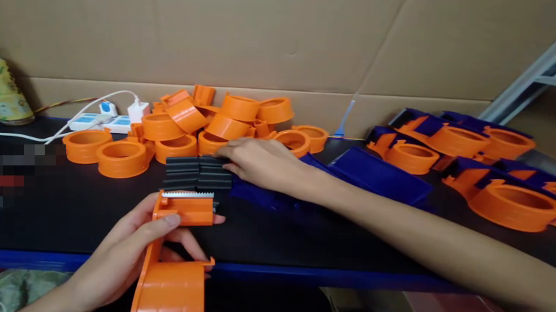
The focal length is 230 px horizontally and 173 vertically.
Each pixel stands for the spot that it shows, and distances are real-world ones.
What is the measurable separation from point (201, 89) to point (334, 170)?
1.059 feet

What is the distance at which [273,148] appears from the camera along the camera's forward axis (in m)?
0.302

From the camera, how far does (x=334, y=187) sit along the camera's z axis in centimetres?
28.6

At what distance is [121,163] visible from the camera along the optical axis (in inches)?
12.66

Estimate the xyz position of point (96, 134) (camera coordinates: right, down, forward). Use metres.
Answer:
(-0.311, -0.047, 0.338)

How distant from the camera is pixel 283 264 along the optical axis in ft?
0.974

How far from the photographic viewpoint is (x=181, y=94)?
17.35 inches

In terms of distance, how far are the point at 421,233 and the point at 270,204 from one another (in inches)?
6.22

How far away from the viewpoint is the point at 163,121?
36.3 cm

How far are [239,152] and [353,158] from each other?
19.2 cm

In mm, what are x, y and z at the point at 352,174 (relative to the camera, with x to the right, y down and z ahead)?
(108, 35, 395)

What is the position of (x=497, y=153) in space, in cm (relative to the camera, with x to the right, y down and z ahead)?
(40.6, -1.2, 55.7)

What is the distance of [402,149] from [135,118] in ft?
1.769

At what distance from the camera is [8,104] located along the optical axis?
341 millimetres

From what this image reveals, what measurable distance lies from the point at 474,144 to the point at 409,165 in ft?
0.380

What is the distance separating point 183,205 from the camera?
235 mm

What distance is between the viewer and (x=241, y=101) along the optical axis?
42.4 centimetres
